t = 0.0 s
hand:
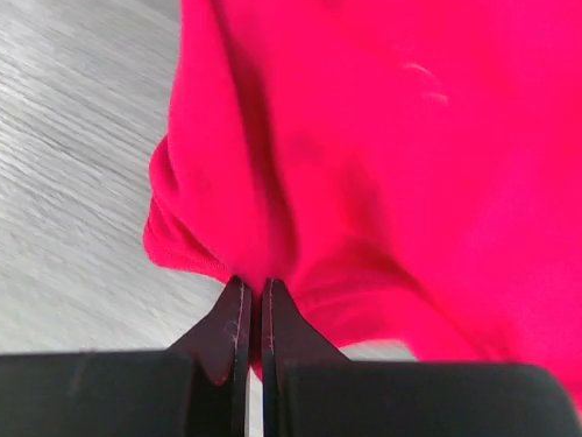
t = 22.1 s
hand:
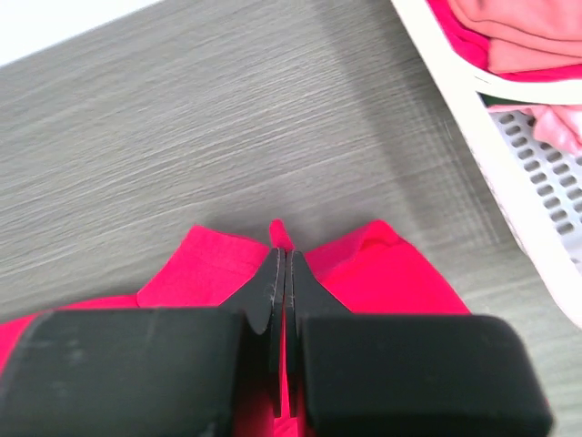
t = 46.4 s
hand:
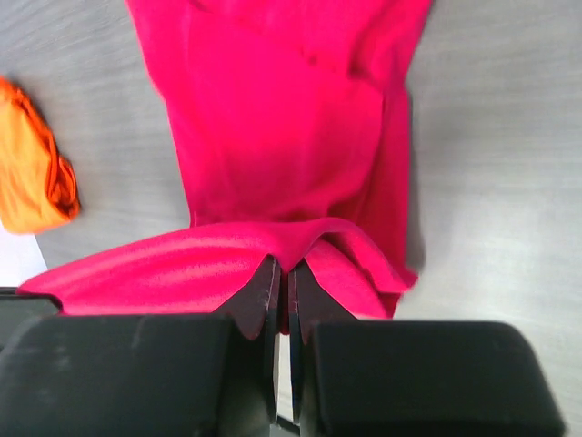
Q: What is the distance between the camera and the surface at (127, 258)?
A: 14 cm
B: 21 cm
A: B
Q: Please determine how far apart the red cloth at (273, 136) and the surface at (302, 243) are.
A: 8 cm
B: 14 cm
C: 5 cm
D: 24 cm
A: B
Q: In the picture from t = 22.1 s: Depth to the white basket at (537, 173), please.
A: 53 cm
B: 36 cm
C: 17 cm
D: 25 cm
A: D
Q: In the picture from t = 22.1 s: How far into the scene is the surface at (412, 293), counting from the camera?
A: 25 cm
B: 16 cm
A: A
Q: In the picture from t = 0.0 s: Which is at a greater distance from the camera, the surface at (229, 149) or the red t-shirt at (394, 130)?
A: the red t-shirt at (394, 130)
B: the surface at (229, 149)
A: A
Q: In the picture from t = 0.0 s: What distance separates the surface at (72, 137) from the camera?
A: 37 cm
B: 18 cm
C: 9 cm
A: B
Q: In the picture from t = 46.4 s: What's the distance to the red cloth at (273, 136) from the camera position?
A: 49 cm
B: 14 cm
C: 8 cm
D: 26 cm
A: D
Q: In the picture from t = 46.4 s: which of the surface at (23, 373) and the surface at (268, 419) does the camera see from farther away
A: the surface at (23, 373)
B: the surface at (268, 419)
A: B
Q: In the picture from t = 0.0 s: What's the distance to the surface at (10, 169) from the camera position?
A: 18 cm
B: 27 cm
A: A
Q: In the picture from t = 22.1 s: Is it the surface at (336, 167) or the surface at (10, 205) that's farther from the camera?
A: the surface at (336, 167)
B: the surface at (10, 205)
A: B
